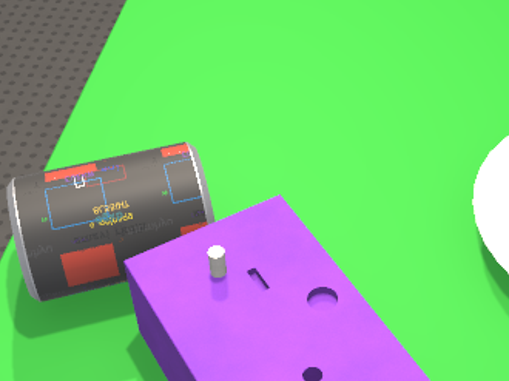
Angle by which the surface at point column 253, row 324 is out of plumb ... 90 deg
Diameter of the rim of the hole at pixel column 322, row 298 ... 0.016m
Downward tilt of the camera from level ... 44 deg
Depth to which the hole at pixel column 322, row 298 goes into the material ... 0.005m
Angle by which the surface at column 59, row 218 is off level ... 33 deg
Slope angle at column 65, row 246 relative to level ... 58 deg
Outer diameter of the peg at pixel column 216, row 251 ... 0.009m
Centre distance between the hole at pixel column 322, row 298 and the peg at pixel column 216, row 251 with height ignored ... 0.059m
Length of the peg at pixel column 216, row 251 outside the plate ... 0.016m
